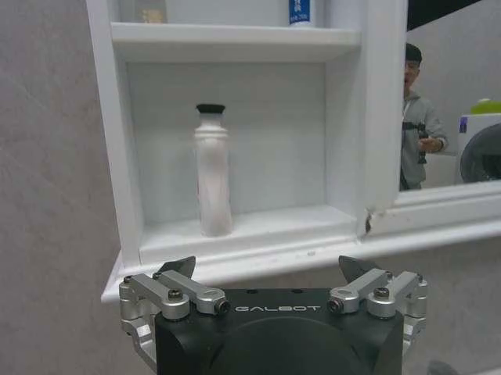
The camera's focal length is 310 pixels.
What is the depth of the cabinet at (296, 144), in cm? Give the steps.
True size ≈ 26.5 cm
Edges: (290, 29), (303, 268)
Apparent size = √((303 − 290)² + (268 − 29)²) = 239 px
Distance from the camera = focal length × true size ÷ apparent size = 310 × 26.5 ÷ 239 = 34.4 cm
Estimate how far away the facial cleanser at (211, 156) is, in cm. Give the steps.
True size ≈ 14.9 cm
Edges: (209, 104), (215, 235)
Apparent size = √((215 − 209)² + (235 − 104)²) = 131 px
Distance from the camera = focal length × true size ÷ apparent size = 310 × 14.9 ÷ 131 = 35.3 cm
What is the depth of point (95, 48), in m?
0.286
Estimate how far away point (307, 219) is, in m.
0.408
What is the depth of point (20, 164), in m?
0.380
